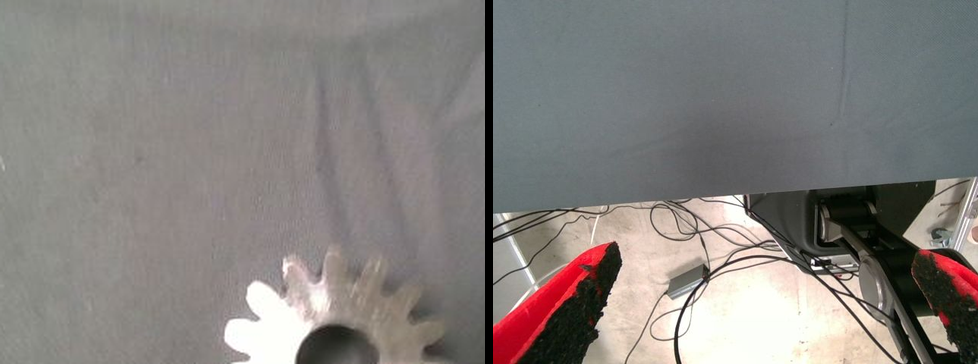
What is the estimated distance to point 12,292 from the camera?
0.457 feet

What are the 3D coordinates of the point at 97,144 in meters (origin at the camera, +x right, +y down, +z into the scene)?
(-0.032, -0.008, 0.148)

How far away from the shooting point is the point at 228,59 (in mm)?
152

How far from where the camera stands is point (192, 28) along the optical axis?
0.154m

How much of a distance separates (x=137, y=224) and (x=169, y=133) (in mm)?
22

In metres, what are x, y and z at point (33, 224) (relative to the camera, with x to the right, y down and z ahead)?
(-0.046, 0.010, 0.144)

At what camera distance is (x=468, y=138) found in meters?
0.147

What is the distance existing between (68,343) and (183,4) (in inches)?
3.26

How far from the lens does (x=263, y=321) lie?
121 millimetres

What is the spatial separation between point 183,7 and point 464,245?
0.087 metres

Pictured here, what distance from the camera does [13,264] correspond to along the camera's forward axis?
0.463ft

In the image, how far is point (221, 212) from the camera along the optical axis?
14.2 centimetres

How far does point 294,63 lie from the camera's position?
0.498 feet

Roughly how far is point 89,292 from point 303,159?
56 mm

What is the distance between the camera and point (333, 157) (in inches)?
5.72

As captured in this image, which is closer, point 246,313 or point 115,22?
point 246,313

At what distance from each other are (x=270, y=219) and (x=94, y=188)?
0.040 meters

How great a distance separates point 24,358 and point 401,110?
0.332 feet

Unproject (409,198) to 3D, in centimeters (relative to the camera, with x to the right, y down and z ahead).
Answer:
(3.9, 0.4, 14.2)
